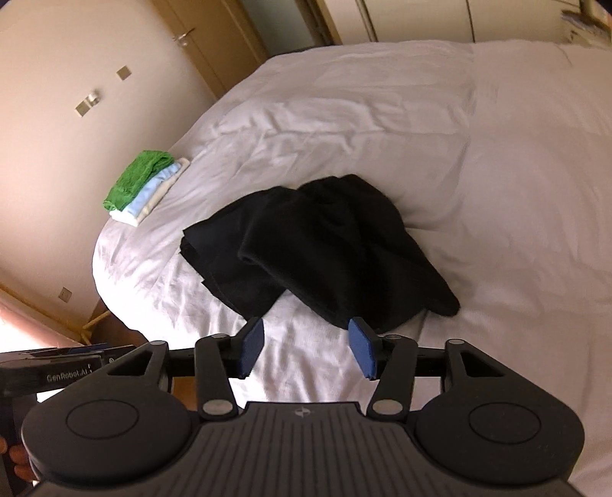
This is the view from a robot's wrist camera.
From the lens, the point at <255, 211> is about 63 cm away.
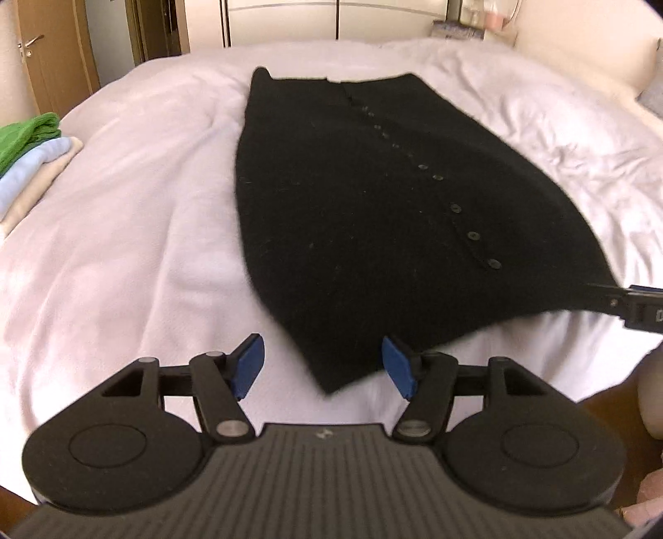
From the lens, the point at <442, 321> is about 19 cm away.
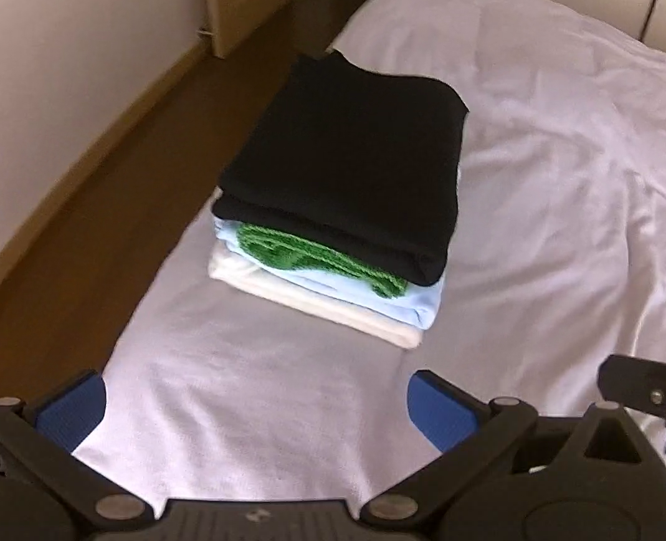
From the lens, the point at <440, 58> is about 78 cm away.
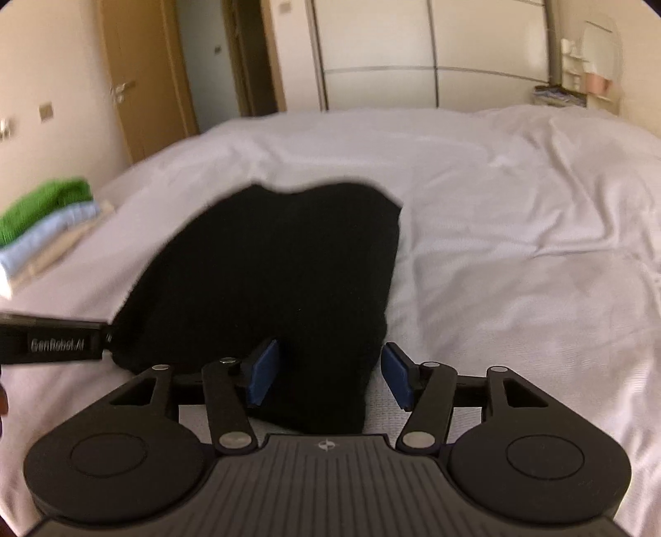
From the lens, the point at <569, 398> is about 12 cm away.
